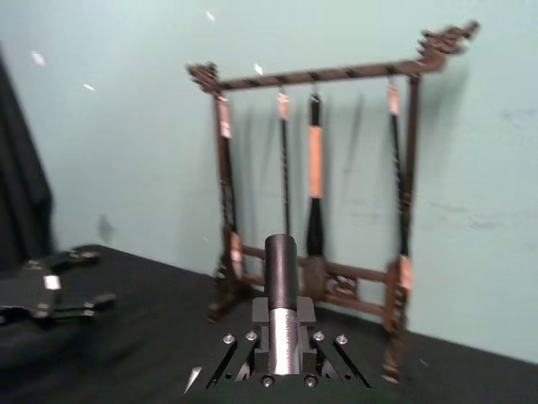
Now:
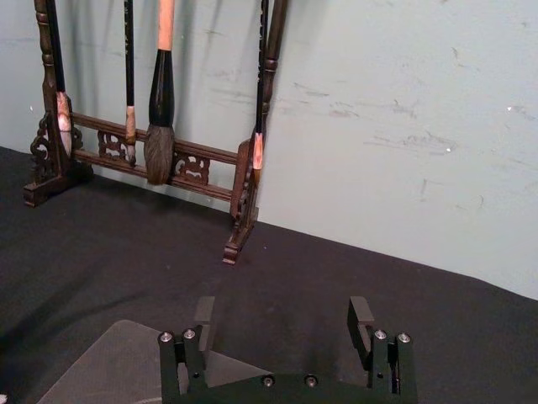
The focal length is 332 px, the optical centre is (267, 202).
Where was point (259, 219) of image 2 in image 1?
[410, 328]
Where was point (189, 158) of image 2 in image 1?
[339, 278]
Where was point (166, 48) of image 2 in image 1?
[316, 196]
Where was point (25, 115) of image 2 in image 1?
[201, 245]
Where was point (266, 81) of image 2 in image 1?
[406, 210]
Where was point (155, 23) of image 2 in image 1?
[300, 169]
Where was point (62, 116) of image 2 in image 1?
[235, 250]
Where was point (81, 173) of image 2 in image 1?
[245, 291]
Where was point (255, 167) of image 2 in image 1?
[404, 285]
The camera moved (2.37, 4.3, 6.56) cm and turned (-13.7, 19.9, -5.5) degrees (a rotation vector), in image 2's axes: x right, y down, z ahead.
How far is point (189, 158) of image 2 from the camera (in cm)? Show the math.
In image 1: (339, 278)
Lens distortion: small
Corrected for the turn = (339, 278) rotated by (13.7, -19.9, 5.5) degrees = (218, 197)
Disparity in y = 197 - 158 = 39 px
Pixels from centre = 197 - 202 = -5 px
Depth = (focal length * move down - pixels from centre * move ahead) / disparity = (332 * 4.3 - (-5) * 6.56) / 39 = (1427.6 - (-32.8)) / 39 = 1460.4 / 39 = 37.4 cm
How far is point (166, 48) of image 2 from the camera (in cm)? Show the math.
In image 1: (316, 196)
Lens distortion: small
Corrected for the turn = (316, 196) rotated by (13.7, -19.9, 5.5) degrees = (203, 113)
Disparity in y = 113 - 48 = 65 px
Pixels from centre = 113 - 202 = -89 px
Depth = (focal length * move down - pixels from centre * move ahead) / disparity = (332 * 4.3 - (-89) * 6.56) / 65 = (1427.6 - (-583.84)) / 65 = 2011.44 / 65 = 30.9 cm
